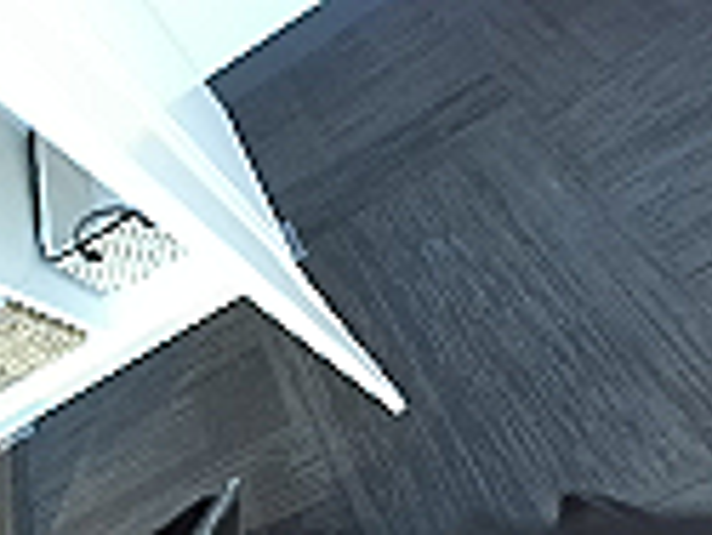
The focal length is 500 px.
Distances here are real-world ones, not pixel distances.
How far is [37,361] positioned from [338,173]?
30.21 inches

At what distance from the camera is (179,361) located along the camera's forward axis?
101.0cm

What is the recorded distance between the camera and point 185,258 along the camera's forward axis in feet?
3.23

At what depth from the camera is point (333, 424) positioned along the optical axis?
86.7 centimetres

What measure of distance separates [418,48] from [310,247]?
55.5 centimetres

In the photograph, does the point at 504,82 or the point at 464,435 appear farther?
the point at 504,82

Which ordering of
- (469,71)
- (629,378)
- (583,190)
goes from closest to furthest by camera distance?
1. (629,378)
2. (583,190)
3. (469,71)

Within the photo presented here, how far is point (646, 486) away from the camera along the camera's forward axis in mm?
708

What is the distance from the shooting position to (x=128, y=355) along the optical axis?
102.7 cm

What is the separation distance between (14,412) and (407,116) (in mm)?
1077

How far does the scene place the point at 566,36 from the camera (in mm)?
1076

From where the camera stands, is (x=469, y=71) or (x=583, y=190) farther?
(x=469, y=71)

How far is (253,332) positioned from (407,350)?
314 millimetres

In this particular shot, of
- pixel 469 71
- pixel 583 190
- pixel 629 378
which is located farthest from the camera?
pixel 469 71

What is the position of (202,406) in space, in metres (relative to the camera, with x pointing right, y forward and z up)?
(-0.302, 0.951, -0.274)

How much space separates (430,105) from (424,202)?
0.25 metres

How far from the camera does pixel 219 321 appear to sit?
3.358ft

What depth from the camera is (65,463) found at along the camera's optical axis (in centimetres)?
98.4

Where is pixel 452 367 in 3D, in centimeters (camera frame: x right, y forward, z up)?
(16.1, 85.1, -16.8)

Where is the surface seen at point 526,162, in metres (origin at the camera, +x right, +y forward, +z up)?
(0.323, 0.976, 0.201)

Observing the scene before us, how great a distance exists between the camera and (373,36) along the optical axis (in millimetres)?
1248

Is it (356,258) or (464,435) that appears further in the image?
(356,258)

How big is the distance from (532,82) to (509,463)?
74.6 centimetres
